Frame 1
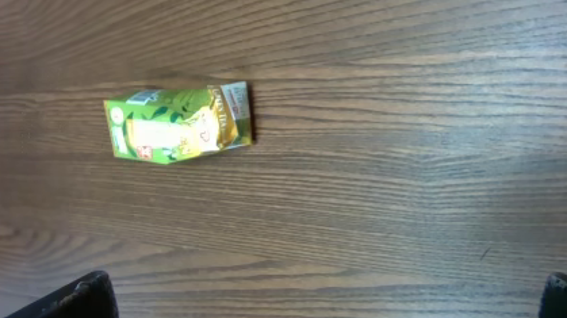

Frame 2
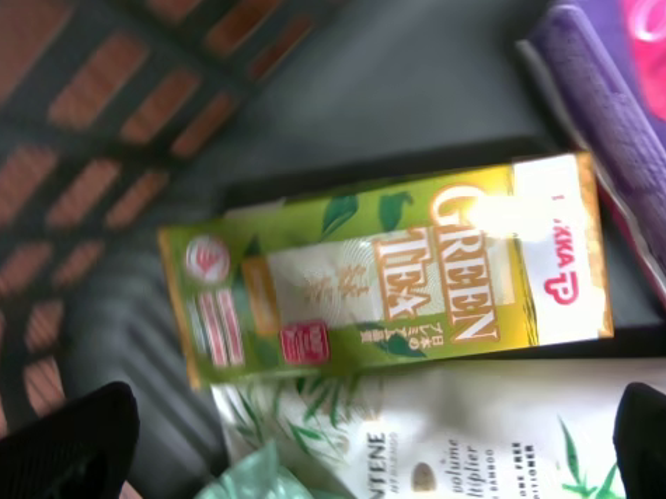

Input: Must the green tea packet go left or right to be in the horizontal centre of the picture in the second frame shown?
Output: left
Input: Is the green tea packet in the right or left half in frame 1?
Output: left
